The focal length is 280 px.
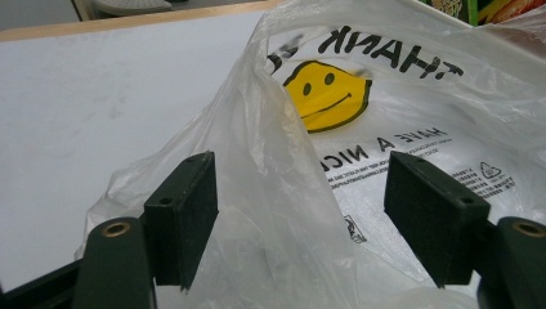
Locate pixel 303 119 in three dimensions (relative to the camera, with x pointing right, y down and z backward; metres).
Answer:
(0.029, -0.034, -0.268)

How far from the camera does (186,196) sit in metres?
0.072

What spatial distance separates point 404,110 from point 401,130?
34 mm

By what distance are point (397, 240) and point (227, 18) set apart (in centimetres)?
38.1

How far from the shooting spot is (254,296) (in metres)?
0.157

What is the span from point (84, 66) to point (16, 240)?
0.676ft

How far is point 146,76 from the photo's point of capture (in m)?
0.301

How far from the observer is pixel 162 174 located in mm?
216

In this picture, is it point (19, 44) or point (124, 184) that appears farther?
point (19, 44)

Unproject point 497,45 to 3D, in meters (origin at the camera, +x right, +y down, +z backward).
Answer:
(0.180, -0.087, -0.223)

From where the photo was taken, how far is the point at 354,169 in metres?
0.233

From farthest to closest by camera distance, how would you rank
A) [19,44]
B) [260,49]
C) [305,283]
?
[19,44], [305,283], [260,49]

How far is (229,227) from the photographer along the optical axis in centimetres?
18.2

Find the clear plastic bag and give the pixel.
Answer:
(361, 129)

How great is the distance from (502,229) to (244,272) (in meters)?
0.136

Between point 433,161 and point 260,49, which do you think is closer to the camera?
point 260,49

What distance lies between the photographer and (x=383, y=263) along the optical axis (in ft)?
0.585

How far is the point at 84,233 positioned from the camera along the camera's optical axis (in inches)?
7.05
